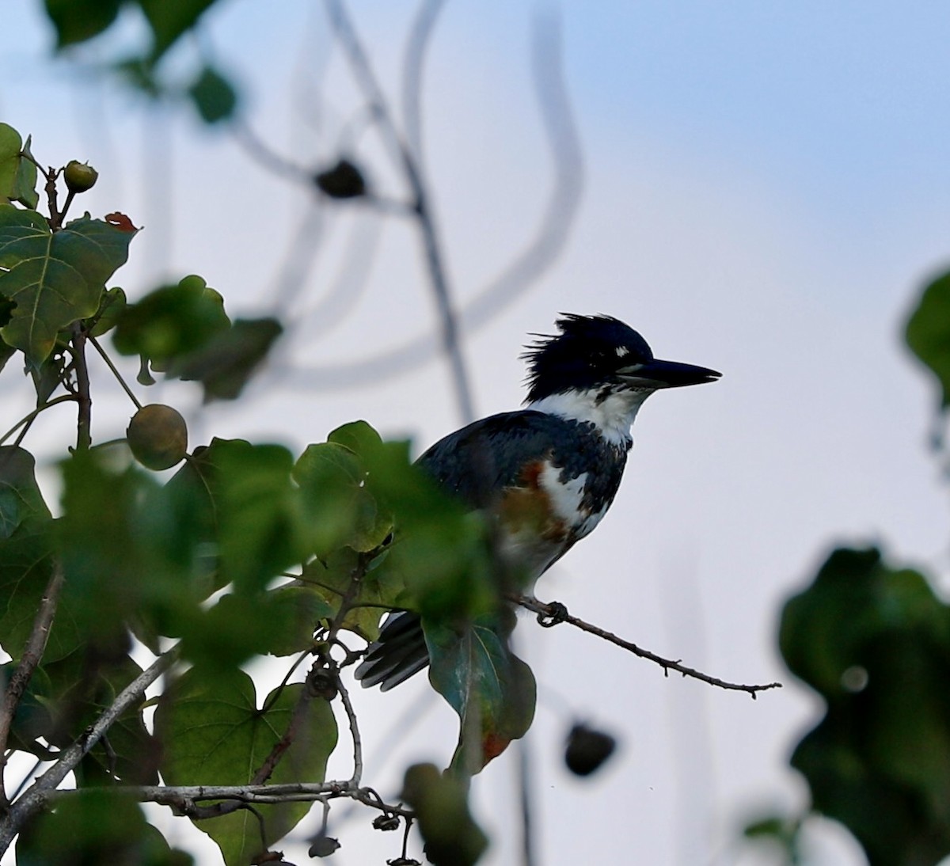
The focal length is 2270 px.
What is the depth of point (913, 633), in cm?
70.9
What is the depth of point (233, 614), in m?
0.711
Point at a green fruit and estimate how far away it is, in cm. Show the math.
Location: (157, 437)
Opposite edges: (147, 405), (168, 468)
Span in pixels = sqrt((168 - 147)^2 + (468 - 405)^2) = 66 px
Real span: about 2.9 cm
Depth = focal length * real span / span in pixels = 2270 * 2.9 / 66 = 99.7 cm
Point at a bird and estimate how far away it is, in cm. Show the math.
Location: (541, 461)
Opposite edges: (366, 686), (637, 333)
Span in pixels = sqrt((637 - 366)^2 + (686 - 333)^2) = 445 px
Real span: about 29.0 cm
Depth = focal length * real span / span in pixels = 2270 * 29.0 / 445 = 147.9 cm
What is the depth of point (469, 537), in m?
0.743
